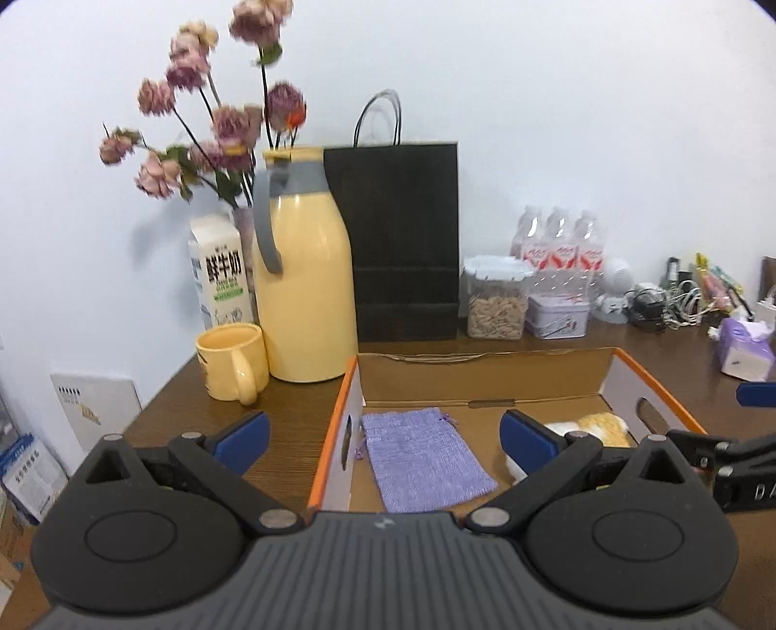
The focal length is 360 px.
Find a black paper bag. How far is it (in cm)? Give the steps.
Pixel: (394, 195)
Endpoints: (390, 145), (396, 340)
Apparent span = sqrt((396 - 390)^2 + (340 - 145)^2) = 195 px
Physical span: about 31.9 cm
Distance = focal length * physical span / apparent span = 360 * 31.9 / 195 = 58.9 cm
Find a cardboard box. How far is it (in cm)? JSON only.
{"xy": [556, 385], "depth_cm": 40.7}
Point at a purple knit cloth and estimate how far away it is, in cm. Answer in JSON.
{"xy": [424, 466], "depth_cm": 31.9}
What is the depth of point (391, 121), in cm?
58.9
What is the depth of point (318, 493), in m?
0.210
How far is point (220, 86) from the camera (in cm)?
55.4
